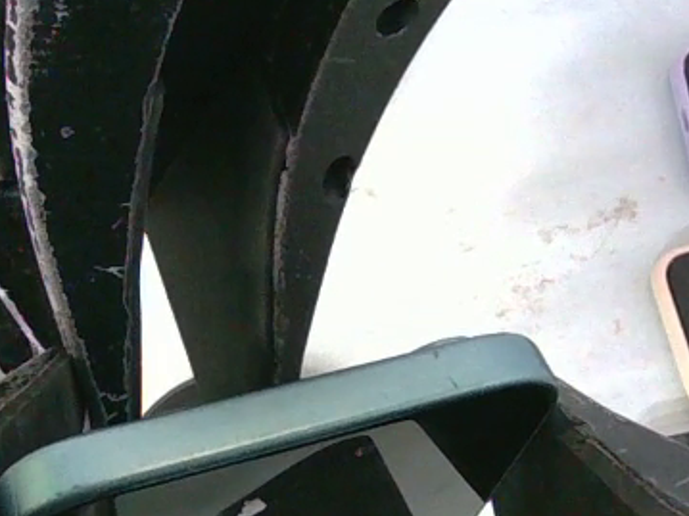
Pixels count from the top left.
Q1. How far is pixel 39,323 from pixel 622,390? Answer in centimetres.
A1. 29.3 centimeters

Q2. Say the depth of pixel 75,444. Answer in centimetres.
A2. 9.6 centimeters

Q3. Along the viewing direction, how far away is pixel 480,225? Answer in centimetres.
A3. 39.0 centimeters

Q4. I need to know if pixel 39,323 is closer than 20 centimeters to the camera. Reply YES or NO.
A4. YES

